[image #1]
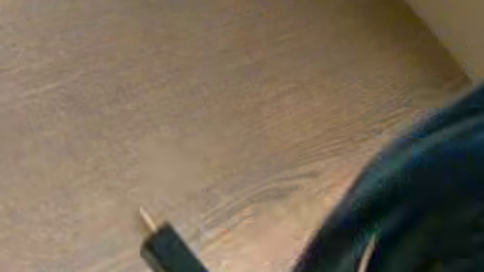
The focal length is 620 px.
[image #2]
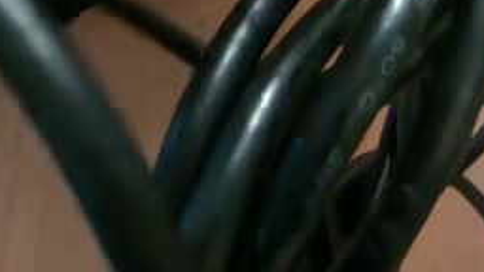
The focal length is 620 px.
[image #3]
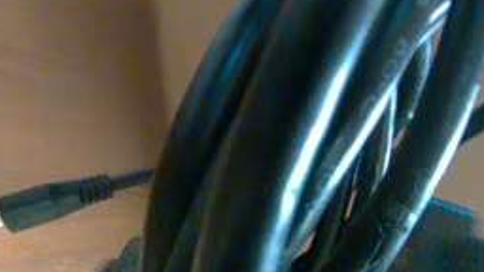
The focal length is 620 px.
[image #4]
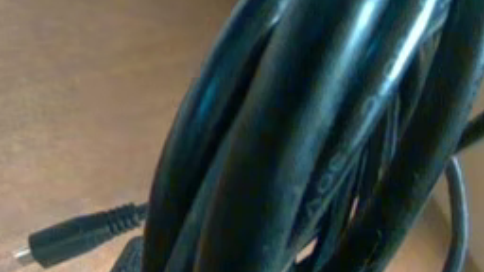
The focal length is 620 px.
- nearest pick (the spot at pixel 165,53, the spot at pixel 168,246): the spot at pixel 168,246
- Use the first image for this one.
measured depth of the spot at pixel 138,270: 477 millimetres
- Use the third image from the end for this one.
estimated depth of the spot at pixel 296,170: 86 millimetres
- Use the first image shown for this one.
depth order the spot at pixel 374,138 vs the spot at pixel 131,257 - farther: the spot at pixel 374,138
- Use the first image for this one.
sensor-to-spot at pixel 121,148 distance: 520 millimetres
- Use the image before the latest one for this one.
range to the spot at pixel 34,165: 612 millimetres
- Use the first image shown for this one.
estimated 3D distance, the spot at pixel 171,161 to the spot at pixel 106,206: 77 millimetres
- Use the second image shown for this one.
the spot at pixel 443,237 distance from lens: 413 millimetres
